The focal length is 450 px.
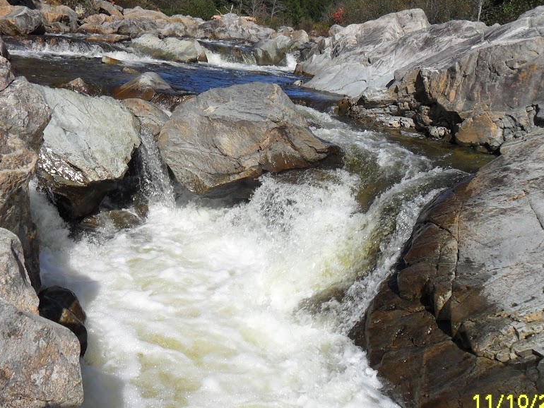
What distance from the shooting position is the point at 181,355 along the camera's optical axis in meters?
4.71

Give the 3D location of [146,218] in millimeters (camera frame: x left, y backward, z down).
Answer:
(2127, -7484, 240)

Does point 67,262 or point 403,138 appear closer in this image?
point 67,262

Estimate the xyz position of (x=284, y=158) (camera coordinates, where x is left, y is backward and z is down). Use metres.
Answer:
(-0.21, -7.65, -0.79)

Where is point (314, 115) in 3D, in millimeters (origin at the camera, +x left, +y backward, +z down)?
(-1031, -10957, -2198)

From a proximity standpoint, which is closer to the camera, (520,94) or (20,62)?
(520,94)

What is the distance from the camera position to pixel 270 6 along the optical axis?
197ft

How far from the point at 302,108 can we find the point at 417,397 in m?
8.24

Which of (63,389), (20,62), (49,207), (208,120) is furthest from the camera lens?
(20,62)

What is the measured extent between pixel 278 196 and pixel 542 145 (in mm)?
3679

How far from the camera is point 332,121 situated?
10.8 meters

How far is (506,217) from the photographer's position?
4.84m

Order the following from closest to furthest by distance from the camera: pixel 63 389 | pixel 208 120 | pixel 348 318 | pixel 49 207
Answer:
pixel 63 389 → pixel 348 318 → pixel 49 207 → pixel 208 120

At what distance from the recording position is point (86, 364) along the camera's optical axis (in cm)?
436

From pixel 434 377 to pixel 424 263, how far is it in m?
1.22

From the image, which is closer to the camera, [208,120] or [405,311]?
[405,311]

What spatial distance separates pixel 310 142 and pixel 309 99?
554 centimetres

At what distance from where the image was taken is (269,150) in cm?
758

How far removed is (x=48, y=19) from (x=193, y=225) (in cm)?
2090

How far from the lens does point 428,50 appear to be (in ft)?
43.7

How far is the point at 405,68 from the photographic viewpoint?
12.7 m

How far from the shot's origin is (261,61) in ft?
76.0

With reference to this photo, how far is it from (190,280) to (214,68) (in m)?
14.4
